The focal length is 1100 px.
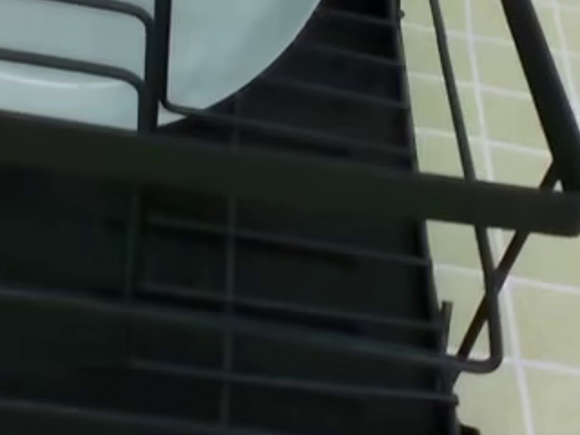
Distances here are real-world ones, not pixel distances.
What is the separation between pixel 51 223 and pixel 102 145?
0.594ft

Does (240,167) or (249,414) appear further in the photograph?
(249,414)

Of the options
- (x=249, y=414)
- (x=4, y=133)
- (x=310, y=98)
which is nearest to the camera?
(x=4, y=133)

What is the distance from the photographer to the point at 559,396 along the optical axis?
17.41 inches

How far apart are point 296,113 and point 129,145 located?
263mm

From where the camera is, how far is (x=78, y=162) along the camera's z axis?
0.254 metres

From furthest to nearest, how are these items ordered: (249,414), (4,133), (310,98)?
(310,98)
(249,414)
(4,133)

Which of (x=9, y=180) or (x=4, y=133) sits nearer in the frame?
(x=4, y=133)

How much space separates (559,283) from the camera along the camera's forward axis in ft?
1.617

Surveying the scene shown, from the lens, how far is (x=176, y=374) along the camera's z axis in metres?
0.382

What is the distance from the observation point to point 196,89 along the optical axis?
45.5 cm

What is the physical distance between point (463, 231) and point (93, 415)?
0.759 feet

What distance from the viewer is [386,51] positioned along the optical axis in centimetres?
55.8

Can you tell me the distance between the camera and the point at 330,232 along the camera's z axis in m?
0.458

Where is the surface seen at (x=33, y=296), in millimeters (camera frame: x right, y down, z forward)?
(-68, 21, 291)

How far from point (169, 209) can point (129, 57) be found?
7.0 cm

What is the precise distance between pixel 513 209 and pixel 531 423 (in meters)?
0.184

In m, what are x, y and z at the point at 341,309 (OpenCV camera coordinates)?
(0.020, 0.036, 0.427)

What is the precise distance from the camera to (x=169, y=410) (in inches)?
14.65

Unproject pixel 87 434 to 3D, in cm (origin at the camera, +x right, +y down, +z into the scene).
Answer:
(-6.1, 6.6, 33.6)

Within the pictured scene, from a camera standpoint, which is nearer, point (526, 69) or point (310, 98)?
point (526, 69)

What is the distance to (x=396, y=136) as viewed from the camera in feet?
1.659

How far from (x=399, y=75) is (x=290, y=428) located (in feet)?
0.730
